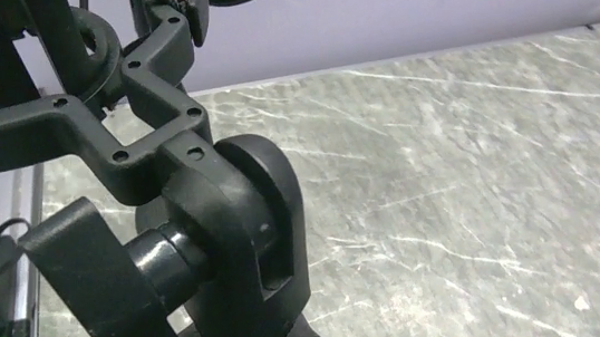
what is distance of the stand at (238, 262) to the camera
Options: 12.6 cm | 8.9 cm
8.9 cm
